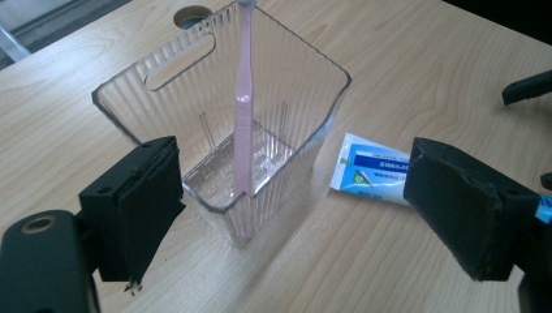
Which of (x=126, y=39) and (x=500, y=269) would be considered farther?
(x=126, y=39)

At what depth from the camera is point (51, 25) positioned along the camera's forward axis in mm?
1210

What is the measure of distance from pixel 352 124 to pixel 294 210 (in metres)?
0.106

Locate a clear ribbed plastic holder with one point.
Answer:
(215, 118)

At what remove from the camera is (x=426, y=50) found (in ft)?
1.098

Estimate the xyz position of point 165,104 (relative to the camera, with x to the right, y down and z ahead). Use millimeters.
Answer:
(-71, -33, 182)

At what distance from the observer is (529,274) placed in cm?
6.4

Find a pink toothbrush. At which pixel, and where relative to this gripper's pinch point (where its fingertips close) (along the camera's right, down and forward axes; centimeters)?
[242, 111], offset (-3.1, -3.1, 7.1)

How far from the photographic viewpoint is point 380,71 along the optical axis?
0.314 metres

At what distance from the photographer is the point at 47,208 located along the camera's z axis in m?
0.225

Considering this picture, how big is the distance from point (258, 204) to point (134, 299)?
12.1 centimetres

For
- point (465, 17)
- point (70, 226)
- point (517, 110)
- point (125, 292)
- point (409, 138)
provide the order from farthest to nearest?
point (465, 17) → point (517, 110) → point (409, 138) → point (125, 292) → point (70, 226)

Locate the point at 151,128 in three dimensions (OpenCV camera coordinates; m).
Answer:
(-0.080, -0.018, 0.182)

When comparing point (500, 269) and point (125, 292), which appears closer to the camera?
point (500, 269)

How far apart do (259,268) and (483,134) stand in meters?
0.250

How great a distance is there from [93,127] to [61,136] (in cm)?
2.7

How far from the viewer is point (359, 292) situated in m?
0.204

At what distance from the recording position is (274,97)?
0.227 metres

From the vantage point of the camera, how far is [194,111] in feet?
0.675
